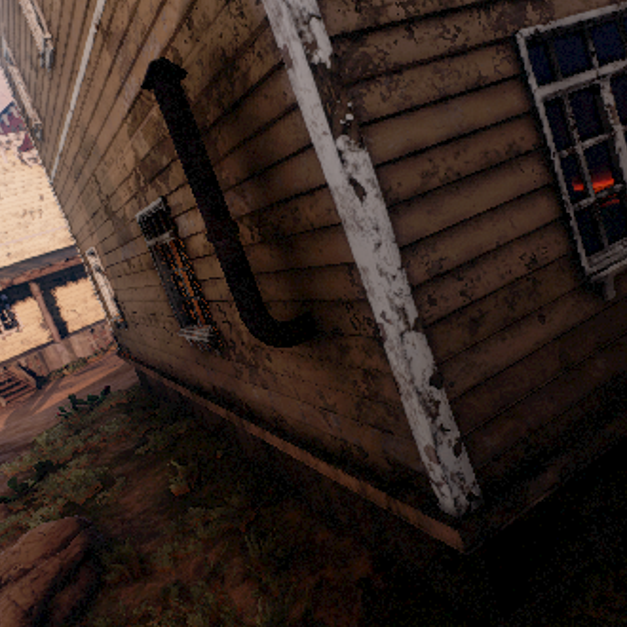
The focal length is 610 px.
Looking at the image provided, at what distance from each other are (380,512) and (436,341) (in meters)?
1.91

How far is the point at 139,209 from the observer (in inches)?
273

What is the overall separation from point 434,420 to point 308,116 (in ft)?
5.46

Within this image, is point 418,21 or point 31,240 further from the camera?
point 31,240

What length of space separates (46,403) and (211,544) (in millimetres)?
12466

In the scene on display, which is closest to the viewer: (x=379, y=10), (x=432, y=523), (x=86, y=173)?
(x=379, y=10)

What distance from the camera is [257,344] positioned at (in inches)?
202

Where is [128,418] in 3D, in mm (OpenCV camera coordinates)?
(-3582, 2022, 11922)

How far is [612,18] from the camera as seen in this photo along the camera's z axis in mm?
3782

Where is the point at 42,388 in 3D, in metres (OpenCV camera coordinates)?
(-8.71, 2.38, 19.83)

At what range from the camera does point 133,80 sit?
524 cm

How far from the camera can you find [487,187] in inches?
131

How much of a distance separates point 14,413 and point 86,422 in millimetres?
5896

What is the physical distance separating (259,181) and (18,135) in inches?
921

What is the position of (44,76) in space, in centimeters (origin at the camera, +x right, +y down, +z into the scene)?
(-397, -351, 894)

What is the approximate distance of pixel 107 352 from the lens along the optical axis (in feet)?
73.7

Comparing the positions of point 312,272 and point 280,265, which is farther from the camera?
point 280,265

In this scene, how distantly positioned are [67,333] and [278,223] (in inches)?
893

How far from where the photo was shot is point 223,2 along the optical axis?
130 inches

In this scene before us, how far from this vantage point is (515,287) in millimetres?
3426

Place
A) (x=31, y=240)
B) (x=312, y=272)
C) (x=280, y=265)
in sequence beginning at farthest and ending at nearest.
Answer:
(x=31, y=240), (x=280, y=265), (x=312, y=272)

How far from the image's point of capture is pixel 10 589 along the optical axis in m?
6.13
